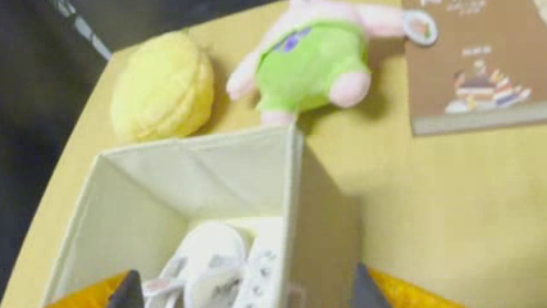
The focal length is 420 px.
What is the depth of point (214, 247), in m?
0.393
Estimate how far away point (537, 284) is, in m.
0.268
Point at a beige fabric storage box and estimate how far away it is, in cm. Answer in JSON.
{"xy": [317, 247], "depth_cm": 26.6}
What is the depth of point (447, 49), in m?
0.427
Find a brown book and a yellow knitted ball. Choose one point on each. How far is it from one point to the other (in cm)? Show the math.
Brown book: at (481, 49), depth ≈ 40.6 cm
Yellow knitted ball: at (162, 86), depth ≈ 53.6 cm
Offset across the image ≈ 36.9 cm
Depth offset = 53.6 − 40.6 = 13.0 cm
Total distance = √(offset across the image² + depth offset²) = √(36.9² + 13.0²) = 39.1 cm
